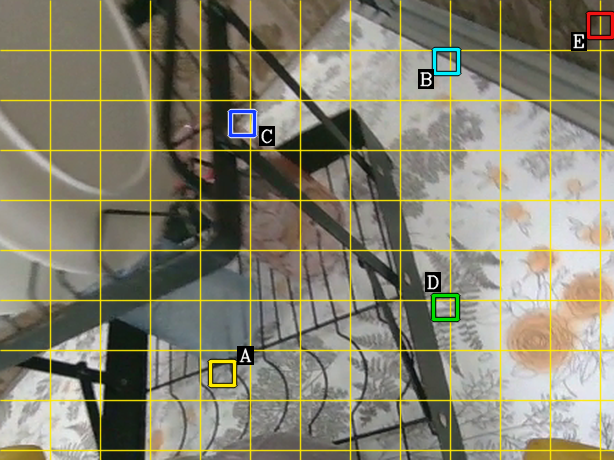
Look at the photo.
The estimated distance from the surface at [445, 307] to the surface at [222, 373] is 21.3 cm.
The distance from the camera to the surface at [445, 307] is 40.1 cm.
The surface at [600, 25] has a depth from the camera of 41.2 cm.
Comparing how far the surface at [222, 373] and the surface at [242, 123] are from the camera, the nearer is the surface at [222, 373].
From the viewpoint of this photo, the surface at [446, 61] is 50.4 cm away.
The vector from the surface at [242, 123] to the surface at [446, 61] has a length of 23.9 cm.
